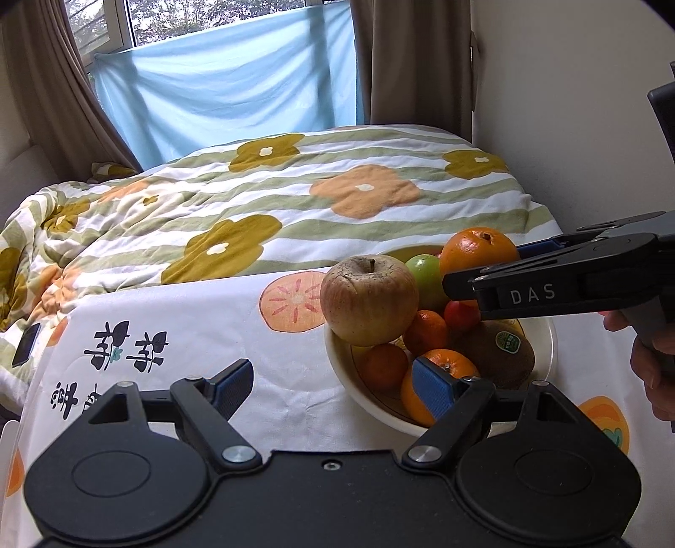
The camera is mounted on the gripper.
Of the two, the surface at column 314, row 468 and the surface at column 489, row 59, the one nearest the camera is the surface at column 314, row 468.
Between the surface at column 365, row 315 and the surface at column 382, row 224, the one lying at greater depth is the surface at column 382, row 224.
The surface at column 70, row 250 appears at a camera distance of 30.8 inches.
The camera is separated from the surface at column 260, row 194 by 32.9 inches.
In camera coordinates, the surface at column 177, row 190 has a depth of 37.1 inches.
